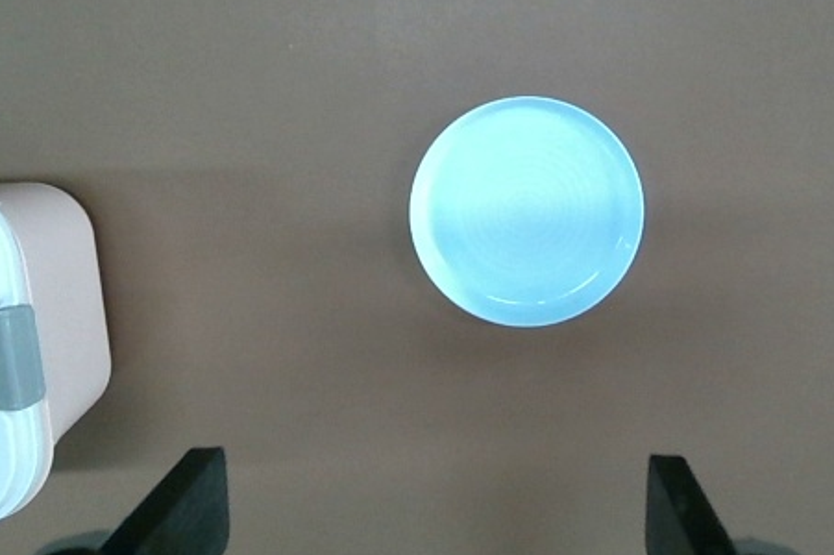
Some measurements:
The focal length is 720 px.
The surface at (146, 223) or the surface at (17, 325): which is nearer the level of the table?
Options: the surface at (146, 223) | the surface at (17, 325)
the surface at (146, 223)
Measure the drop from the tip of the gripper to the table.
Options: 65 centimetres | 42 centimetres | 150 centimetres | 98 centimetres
42 centimetres
